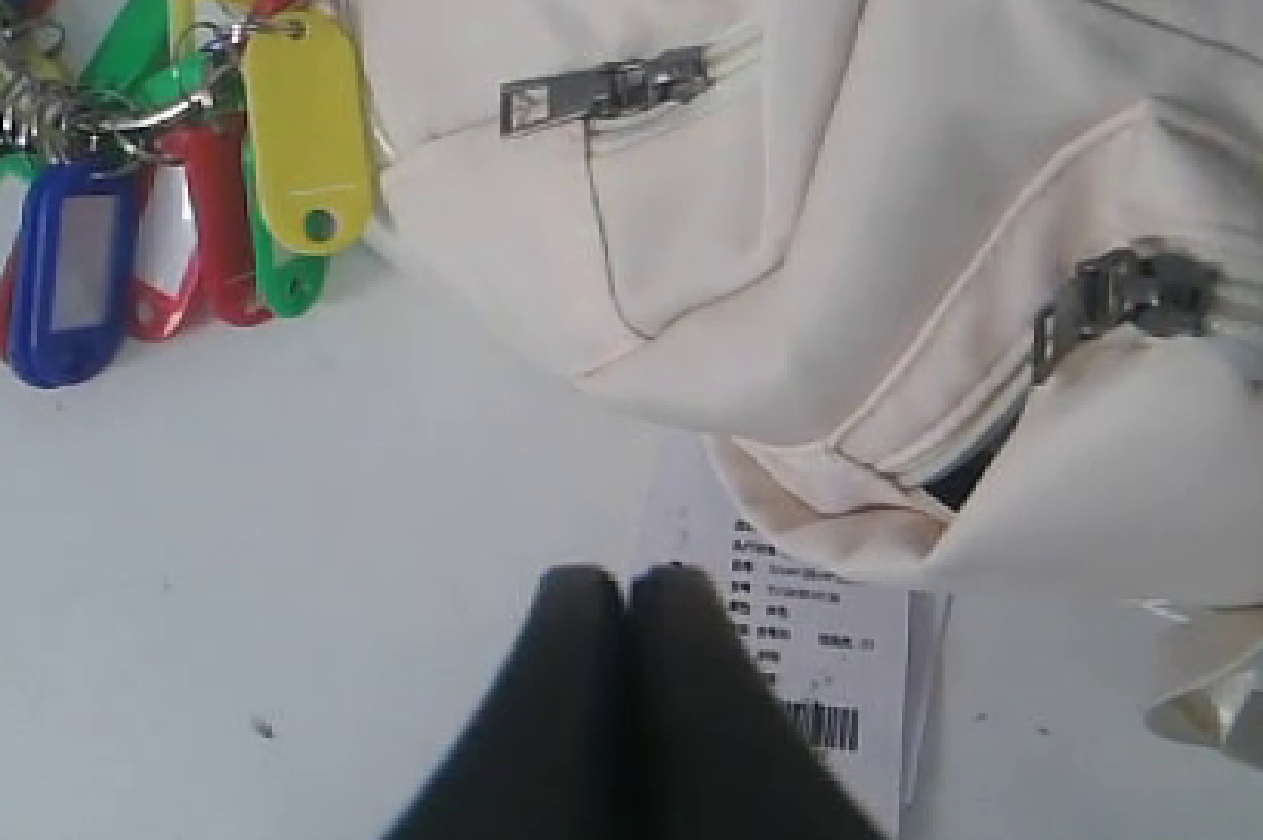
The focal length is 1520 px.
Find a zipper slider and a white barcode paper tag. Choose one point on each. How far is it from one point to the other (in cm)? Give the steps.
Zipper slider: at (603, 94), depth: about 25.1 cm
White barcode paper tag: at (826, 637), depth: about 31.7 cm
Difference across the image: about 11.5 cm
Depth difference = 31.7 - 25.1 = 6.6 cm
Total distance = sqrt(difference across the image^2 + depth difference^2) = sqrt(11.5^2 + 6.6^2) = 13.3 cm
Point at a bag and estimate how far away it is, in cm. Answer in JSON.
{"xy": [989, 57], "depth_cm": 18.1}
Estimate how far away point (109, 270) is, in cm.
32.2
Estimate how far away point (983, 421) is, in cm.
22.4
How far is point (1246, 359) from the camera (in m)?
0.174
